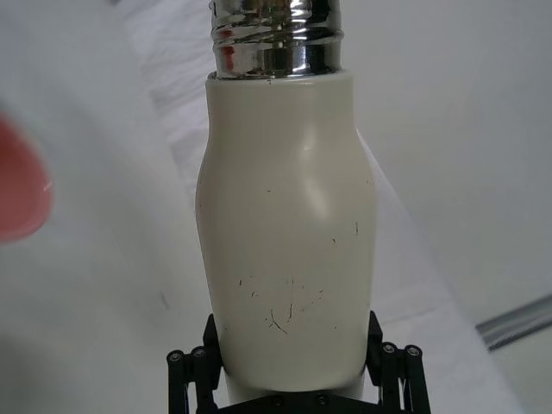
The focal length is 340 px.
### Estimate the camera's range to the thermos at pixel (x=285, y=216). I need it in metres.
That's 0.104 m.

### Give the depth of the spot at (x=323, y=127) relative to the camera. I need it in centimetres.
Approximately 10.1 cm.

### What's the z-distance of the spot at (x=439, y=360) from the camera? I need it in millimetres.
Depth: 479 mm.

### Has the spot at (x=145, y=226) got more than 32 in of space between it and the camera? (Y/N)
N

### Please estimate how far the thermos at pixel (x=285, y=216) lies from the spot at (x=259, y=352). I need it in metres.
Roughly 0.058 m.

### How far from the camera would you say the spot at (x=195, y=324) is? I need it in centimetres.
That's 38.9 cm.

